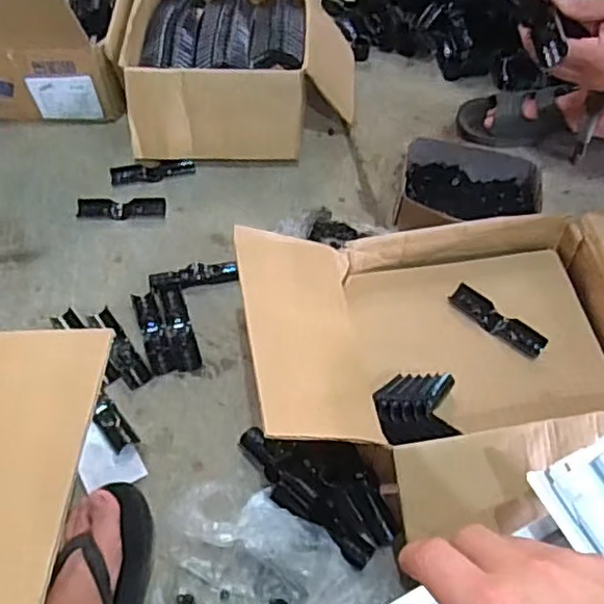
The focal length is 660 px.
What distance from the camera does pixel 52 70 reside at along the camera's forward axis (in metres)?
1.05

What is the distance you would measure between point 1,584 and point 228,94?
2.538ft

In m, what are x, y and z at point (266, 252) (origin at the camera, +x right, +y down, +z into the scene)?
(-0.039, -0.056, 0.743)

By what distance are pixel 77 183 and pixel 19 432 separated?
626 millimetres

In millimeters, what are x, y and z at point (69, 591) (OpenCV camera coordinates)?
(-221, 275, 640)

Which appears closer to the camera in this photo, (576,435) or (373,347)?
(576,435)

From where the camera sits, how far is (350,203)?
3.408 ft

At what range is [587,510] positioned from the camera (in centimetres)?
57.8

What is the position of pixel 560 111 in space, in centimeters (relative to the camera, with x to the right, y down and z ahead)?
(43.6, -32.0, 108.0)

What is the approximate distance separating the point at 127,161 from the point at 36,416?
0.65m

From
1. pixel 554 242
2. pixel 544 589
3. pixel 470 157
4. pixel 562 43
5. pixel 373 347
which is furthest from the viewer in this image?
pixel 470 157

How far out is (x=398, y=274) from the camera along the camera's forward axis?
85.9 cm

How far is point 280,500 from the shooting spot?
0.76 m

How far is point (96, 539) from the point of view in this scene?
2.209ft

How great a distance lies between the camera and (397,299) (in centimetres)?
83.1

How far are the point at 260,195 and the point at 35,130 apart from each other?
41.0 centimetres

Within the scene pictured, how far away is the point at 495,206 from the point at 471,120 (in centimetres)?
22.5

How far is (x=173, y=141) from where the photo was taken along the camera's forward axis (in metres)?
1.05

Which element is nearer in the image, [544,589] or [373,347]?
[544,589]

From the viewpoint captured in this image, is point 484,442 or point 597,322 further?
point 597,322

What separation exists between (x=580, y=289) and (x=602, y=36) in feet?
1.15

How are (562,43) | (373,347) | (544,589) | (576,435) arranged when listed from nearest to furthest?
(544,589)
(562,43)
(576,435)
(373,347)

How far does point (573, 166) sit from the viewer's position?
3.627 feet
